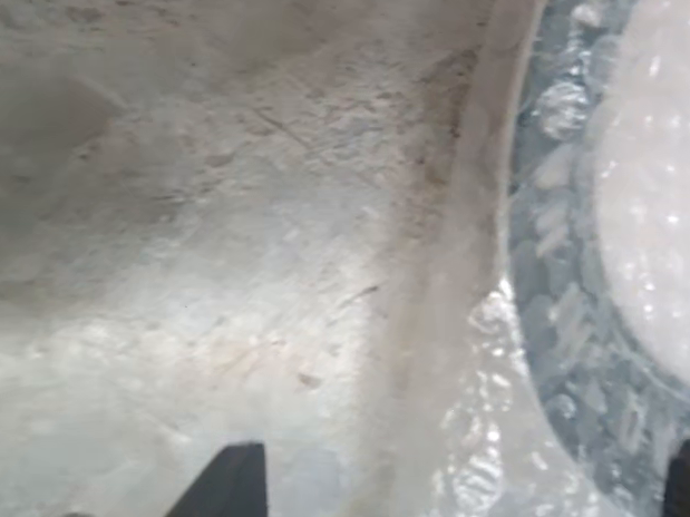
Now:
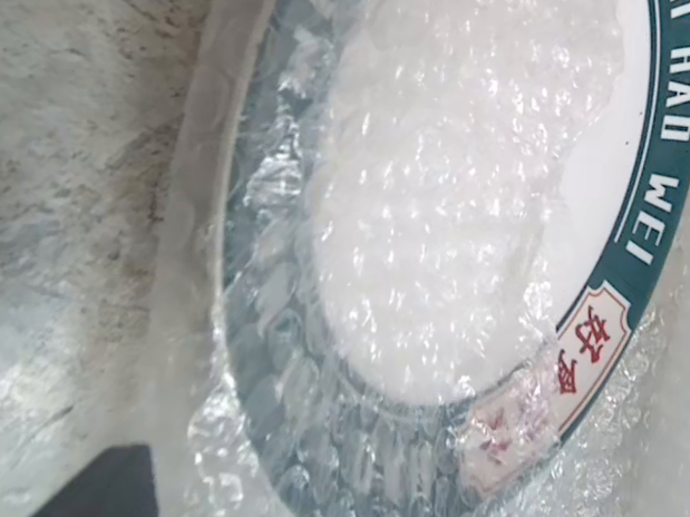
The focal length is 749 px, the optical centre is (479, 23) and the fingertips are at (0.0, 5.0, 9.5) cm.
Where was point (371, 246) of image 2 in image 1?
[653, 200]
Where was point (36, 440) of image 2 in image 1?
[349, 307]
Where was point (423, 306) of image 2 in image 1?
out of view
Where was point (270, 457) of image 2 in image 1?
[539, 374]
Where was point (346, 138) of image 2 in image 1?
[634, 76]
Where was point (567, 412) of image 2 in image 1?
out of view
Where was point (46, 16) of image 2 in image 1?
out of view
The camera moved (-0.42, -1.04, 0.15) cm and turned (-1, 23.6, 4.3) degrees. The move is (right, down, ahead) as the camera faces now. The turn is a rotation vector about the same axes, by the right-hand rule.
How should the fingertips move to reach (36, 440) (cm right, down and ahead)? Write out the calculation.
Same point in image 1: (349, 307)
Lens distortion: small
Without the rotation = (349, 307) rotated by (1, -23.6, -4.3) degrees = (14, 363)
Shift in y = 363 - 440 = -77 px
Pixels from centre = 363 - 23 = 340 px
Depth = (focal length × move down - pixels from centre × move ahead) / shift = (749 × (-1.04) - 340 × 0.15) / (-77) = (-778.96 - 51) / (-77) = -829.96 / (-77) = 10.8 cm
Right of the camera ≈ -6.4 cm
Down from the camera ≈ 5.6 cm
Offset = (right, down, depth) - fingertips = (-6.4, 5.6, 10.8) - (0.0, 5.0, 9.5) = (-6.4, 0.6, 1.3) cm
If I closed now, would that point be between the fingertips? no
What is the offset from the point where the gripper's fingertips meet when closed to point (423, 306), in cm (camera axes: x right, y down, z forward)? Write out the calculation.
Same point in image 1: out of view, so can't triangulate
Depth ≈ 17.1 cm
Right of the camera ≈ -1.3 cm
Down from the camera ≈ 6.0 cm
Offset = (right, down, depth) - fingertips = (-1.3, 6.0, 17.1) - (0.0, 5.0, 9.5) = (-1.3, 1.0, 7.6) cm
If I closed now, would that point be between the fingertips? no
